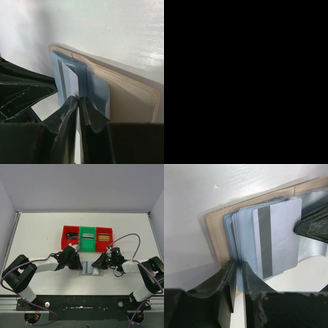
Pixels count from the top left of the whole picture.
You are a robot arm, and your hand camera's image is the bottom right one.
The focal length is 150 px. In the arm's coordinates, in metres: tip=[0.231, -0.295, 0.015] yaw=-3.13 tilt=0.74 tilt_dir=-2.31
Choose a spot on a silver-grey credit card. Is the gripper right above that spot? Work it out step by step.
Silver-grey credit card: at (282, 239)
Spot straight below the gripper: (233, 260)
Gap right in the image ≈ 0.051 m
Gap up in the image ≈ 0.019 m
Image right, in the arm's axes = (cos(yaw), sin(yaw)) = (cos(-3.13), sin(-3.13)) = (-1.000, -0.012)
Image up, in the arm's axes = (-sin(yaw), cos(yaw)) = (0.012, -1.000)
Move = gap right × image right + gap up × image up = 0.051 × (-1.000, -0.012) + 0.019 × (0.012, -1.000) = (-0.051, -0.020) m
New position = tip + move = (0.231, -0.295) + (-0.051, -0.020) = (0.180, -0.315) m
Distance to move = √((-0.051)² + (-0.020)²) = 0.055 m
Lined up (within 0.02 m)? 0.055 ≥ 0.02, so no
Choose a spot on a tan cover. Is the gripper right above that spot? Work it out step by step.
Tan cover: at (213, 232)
Spot straight below the gripper: (233, 260)
Gap right in the image ≈ -0.021 m
Gap up in the image ≈ 0.034 m
Image right, in the arm's axes = (cos(yaw), sin(yaw)) = (cos(-3.13), sin(-3.13)) = (-1.000, -0.012)
Image up, in the arm's axes = (-sin(yaw), cos(yaw)) = (0.012, -1.000)
Move = gap right × image right + gap up × image up = -0.021 × (-1.000, -0.012) + 0.034 × (0.012, -1.000) = (0.021, -0.034) m
New position = tip + move = (0.231, -0.295) + (0.021, -0.034) = (0.252, -0.329) m
Distance to move = √(0.021² + (-0.034)²) = 0.040 m
Lined up (within 0.02 m)? 0.040 ≥ 0.02, so no
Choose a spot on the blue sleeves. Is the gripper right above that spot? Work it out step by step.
Blue sleeves: at (247, 222)
Spot straight below the gripper: (233, 260)
Gap right in the image ≈ 0.007 m
Gap up in the image ≈ 0.043 m
Image right, in the arm's axes = (cos(yaw), sin(yaw)) = (cos(-3.13), sin(-3.13)) = (-1.000, -0.012)
Image up, in the arm's axes = (-sin(yaw), cos(yaw)) = (0.012, -1.000)
Move = gap right × image right + gap up × image up = 0.007 × (-1.000, -0.012) + 0.043 × (0.012, -1.000) = (-0.006, -0.043) m
New position = tip + move = (0.231, -0.295) + (-0.006, -0.043) = (0.225, -0.338) m
Distance to move = √((-0.006)² + (-0.043)²) = 0.043 m
Lined up (within 0.02 m)? 0.043 ≥ 0.02, so no
